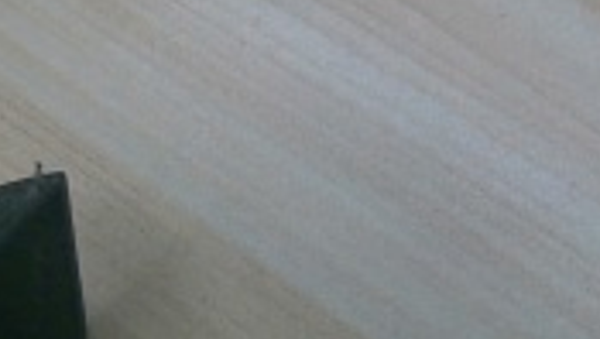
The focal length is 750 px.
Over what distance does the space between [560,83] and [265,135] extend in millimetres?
48

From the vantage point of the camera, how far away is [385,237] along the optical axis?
0.363 ft

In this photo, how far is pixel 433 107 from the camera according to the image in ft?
0.39

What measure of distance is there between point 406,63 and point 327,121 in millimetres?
17

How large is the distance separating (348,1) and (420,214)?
40 millimetres

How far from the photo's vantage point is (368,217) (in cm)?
11.2

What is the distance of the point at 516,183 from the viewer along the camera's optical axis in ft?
0.37

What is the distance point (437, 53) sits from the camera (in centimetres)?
12.2

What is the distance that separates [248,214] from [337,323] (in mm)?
22

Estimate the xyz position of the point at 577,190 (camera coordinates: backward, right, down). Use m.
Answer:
(-0.110, 0.042, 0.003)

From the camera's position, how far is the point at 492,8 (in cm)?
12.4

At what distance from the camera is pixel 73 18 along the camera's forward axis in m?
0.13

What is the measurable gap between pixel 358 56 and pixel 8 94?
58 mm

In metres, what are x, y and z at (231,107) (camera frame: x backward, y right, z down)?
(-0.122, -0.011, -0.010)

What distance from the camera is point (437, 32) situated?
123mm

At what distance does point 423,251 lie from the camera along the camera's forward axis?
109mm

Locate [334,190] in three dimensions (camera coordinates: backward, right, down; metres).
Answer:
(-0.115, 0.006, 0.003)
